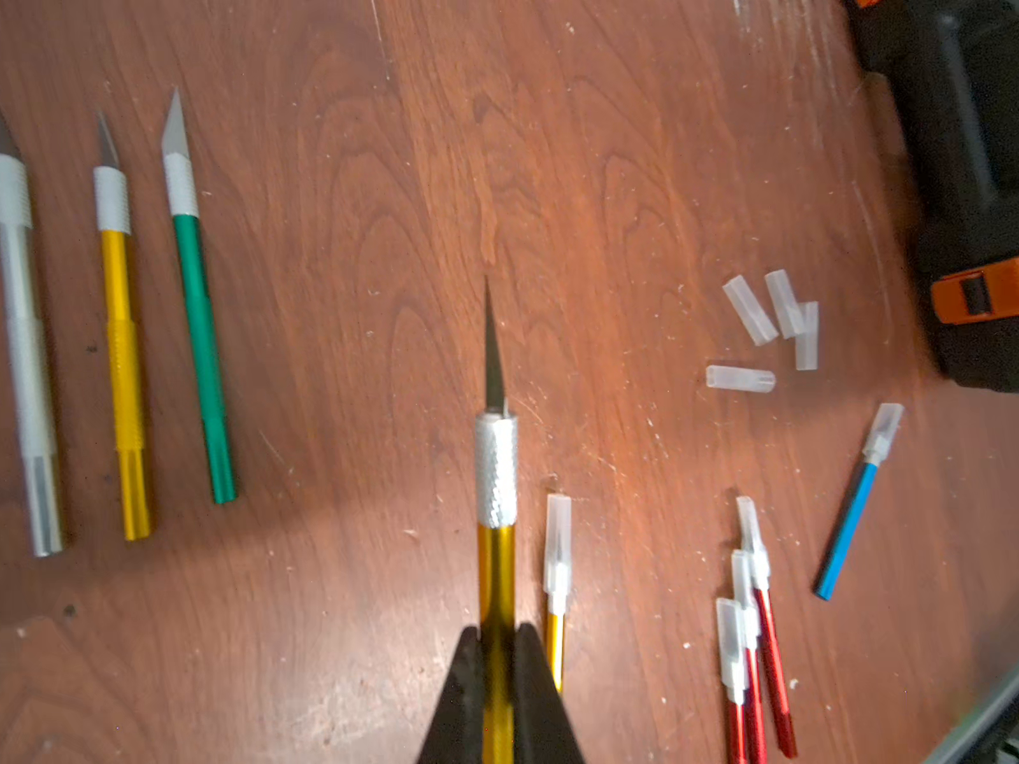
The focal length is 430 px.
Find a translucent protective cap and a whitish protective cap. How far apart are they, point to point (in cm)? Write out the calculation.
Translucent protective cap: pixel (559, 568), depth ≈ 19.0 cm
Whitish protective cap: pixel (763, 332), depth ≈ 25.7 cm
Gap in the image plane ≈ 16.9 cm
Depth gap = 25.7 - 19.0 = 6.7 cm
Straight-line distance = √(gap in the image plane² + depth gap²) = √(16.9² + 6.7²) = 18.2 cm
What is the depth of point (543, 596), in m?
0.20
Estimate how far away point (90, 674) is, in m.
0.14
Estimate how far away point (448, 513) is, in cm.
18.4
